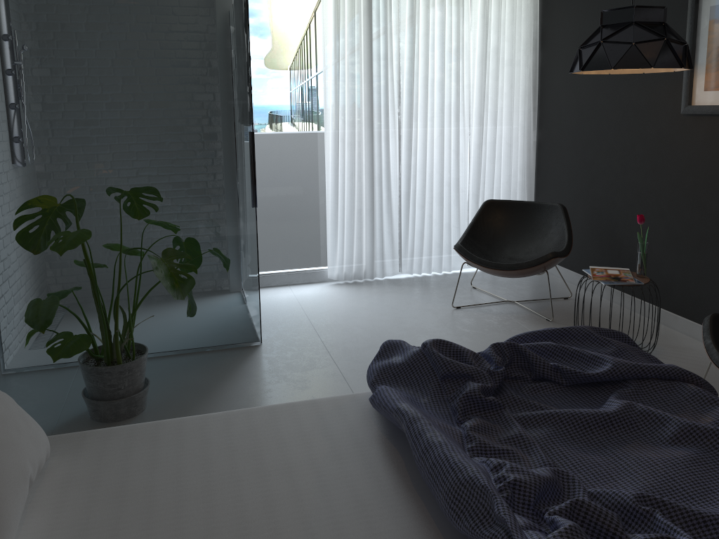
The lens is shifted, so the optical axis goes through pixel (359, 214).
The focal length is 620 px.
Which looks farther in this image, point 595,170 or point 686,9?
point 595,170

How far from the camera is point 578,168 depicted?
187 inches

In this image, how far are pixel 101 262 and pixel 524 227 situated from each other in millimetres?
2933

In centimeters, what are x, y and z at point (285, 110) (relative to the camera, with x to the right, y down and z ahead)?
(-57, -80, 479)

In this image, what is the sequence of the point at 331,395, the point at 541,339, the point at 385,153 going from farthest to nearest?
1. the point at 385,153
2. the point at 331,395
3. the point at 541,339

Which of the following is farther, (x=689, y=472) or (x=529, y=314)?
(x=529, y=314)

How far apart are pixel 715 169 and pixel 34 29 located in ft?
12.3

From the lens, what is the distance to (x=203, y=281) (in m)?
3.58

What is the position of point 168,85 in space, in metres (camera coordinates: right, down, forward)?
(-1.03, -0.70, 3.36)

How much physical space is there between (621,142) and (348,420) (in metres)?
3.17

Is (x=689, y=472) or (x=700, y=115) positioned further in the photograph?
(x=700, y=115)

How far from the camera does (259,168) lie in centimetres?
481

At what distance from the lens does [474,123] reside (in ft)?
16.9

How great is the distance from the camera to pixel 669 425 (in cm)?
163

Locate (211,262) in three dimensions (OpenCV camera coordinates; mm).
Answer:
(-852, 280, 3573)

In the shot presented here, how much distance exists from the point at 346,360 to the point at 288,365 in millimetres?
322

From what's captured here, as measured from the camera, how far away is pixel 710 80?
3501mm

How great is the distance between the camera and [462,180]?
517 centimetres

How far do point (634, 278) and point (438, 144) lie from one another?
2061 millimetres

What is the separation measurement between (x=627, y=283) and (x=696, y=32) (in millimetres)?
1524

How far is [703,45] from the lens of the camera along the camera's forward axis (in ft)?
11.6

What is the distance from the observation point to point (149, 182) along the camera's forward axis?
11.2 feet

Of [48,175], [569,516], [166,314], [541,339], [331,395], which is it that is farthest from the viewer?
[166,314]
